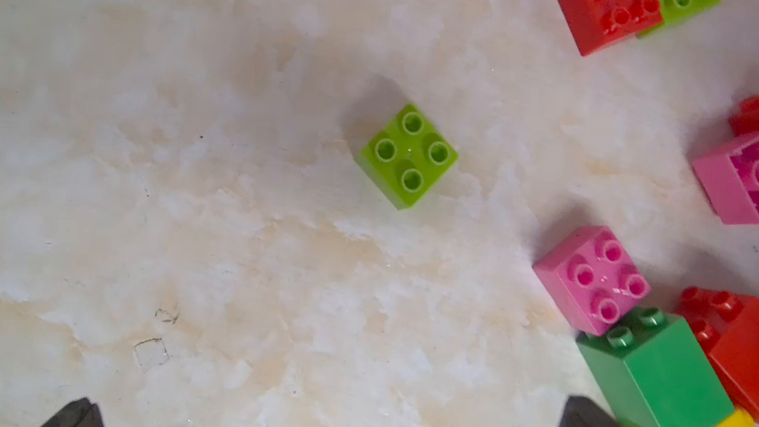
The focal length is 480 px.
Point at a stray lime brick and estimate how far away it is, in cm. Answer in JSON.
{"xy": [405, 157], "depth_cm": 20.3}
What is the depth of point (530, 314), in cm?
21.9
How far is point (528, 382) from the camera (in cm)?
21.5
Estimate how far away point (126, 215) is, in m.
0.21
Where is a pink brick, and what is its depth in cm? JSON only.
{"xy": [752, 175], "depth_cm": 21.3}
